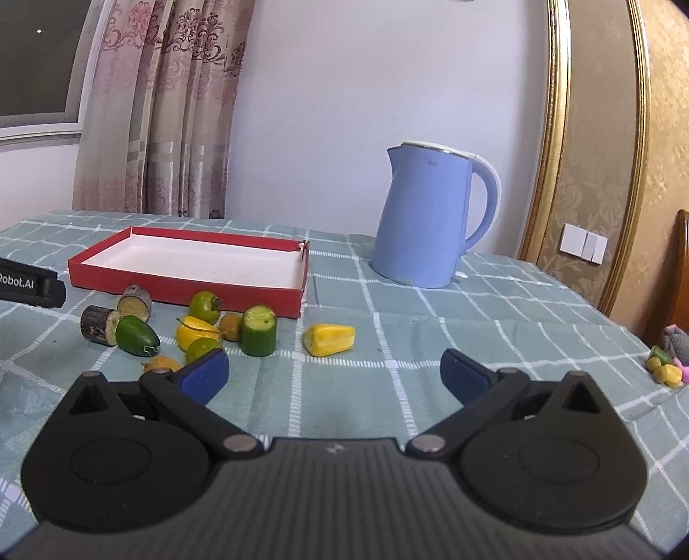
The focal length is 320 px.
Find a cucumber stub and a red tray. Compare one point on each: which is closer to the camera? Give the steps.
Cucumber stub: at (259, 322), depth ~ 27.9 cm
Red tray: at (247, 271), depth ~ 45.4 cm
Depths: 27.9 < 45.4
Answer: cucumber stub
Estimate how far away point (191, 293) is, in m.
0.33
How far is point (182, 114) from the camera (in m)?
0.91
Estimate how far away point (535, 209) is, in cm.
84.4
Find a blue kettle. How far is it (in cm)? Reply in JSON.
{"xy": [422, 240], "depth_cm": 49.5}
